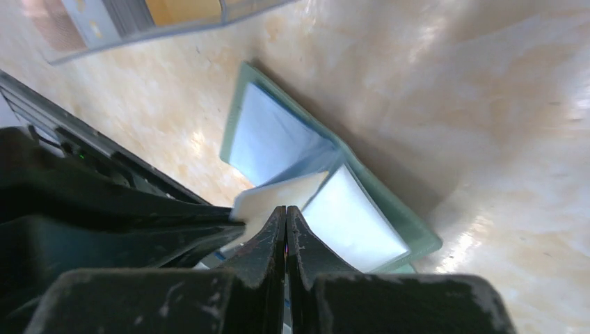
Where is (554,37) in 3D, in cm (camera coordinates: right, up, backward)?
(9.4, 4.7, -10.7)

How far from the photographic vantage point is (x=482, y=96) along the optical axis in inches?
5.14

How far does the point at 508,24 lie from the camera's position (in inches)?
4.43

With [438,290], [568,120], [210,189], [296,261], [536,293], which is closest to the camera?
[438,290]

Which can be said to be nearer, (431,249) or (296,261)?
(296,261)

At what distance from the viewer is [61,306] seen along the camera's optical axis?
3.1 cm

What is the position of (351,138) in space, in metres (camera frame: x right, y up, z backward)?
(0.034, 0.019, -0.182)

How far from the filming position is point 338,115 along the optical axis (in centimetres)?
17.8

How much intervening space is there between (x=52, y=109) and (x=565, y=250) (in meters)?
0.63

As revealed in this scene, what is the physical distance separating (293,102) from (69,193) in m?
0.13

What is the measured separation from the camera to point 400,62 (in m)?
0.14

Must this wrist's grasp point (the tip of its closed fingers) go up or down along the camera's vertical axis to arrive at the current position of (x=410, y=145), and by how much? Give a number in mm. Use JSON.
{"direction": "up", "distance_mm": 33}

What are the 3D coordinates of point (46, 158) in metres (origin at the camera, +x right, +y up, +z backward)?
(-0.077, 0.003, -0.092)

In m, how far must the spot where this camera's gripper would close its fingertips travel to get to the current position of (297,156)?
0.07

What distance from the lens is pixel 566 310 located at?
0.540 feet

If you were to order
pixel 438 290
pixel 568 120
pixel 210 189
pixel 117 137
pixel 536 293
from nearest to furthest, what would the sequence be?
pixel 438 290 → pixel 568 120 → pixel 536 293 → pixel 210 189 → pixel 117 137

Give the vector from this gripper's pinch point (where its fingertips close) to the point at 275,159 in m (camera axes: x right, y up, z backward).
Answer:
(-0.010, 0.027, -0.076)

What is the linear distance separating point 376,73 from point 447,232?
105 millimetres

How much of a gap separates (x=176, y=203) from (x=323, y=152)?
9.1 centimetres

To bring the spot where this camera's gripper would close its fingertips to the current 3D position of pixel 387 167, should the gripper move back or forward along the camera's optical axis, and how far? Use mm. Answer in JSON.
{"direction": "forward", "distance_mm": 30}

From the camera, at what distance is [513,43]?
11.5cm

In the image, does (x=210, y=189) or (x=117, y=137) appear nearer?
(x=210, y=189)

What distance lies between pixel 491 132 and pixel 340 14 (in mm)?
90

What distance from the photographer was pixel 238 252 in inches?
3.48

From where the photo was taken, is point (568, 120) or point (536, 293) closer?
point (568, 120)

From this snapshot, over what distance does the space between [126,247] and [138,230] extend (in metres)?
0.01

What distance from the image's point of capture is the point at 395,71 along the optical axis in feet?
0.48
